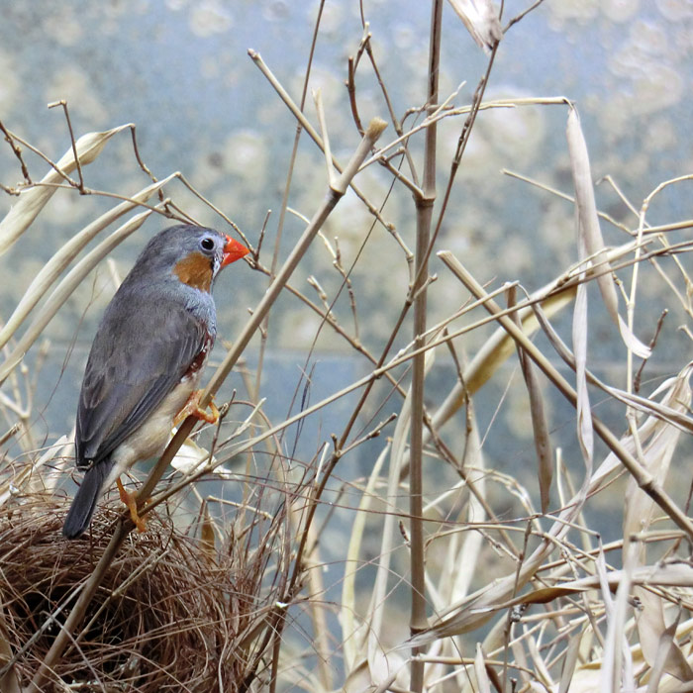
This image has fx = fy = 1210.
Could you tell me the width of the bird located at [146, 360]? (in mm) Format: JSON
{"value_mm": 49}
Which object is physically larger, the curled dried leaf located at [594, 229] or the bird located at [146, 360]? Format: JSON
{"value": "bird"}
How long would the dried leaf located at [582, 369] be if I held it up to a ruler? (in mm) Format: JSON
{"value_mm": 61}
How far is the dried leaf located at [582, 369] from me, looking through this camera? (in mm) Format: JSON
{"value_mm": 315}
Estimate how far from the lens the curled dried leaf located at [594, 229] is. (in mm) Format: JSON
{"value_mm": 326}
